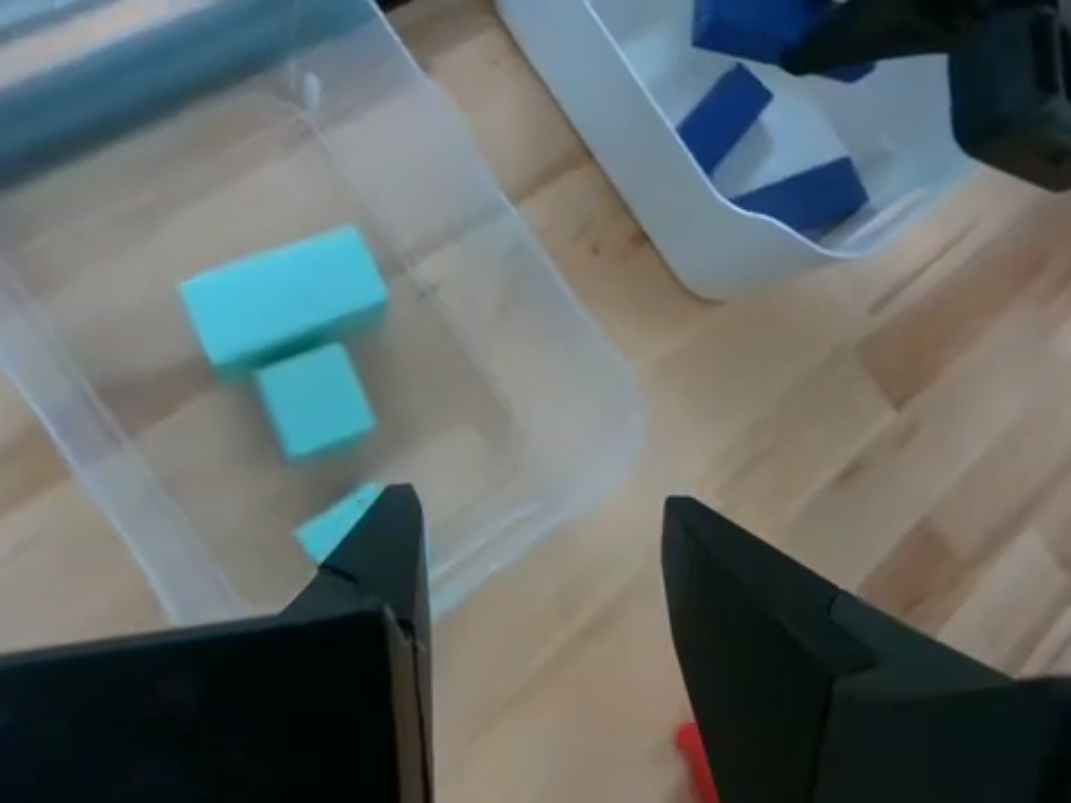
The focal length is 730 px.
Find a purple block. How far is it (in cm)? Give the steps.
Pixel: (726, 112)
Opposite edges: (701, 98), (743, 135)
Size in the image = √((743 − 701)² + (135 − 98)²) = 56 px
Actual size ≈ 2.5 cm
Distance = focal length × actual size ÷ size in the image = 730 × 2.5 ÷ 56 = 32.6 cm
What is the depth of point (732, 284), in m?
0.30
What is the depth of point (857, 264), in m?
0.35
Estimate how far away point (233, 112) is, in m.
0.27
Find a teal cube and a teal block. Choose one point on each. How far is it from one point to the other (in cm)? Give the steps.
Teal cube: at (315, 534), depth ≈ 22.4 cm
Teal block: at (295, 297), depth ≈ 23.3 cm
Offset in the image plane ≈ 7.5 cm
Depth offset = 23.3 − 22.4 = 0.9 cm
Total distance = √(offset in the image plane² + depth offset²) = √(7.5² + 0.9²) = 7.6 cm
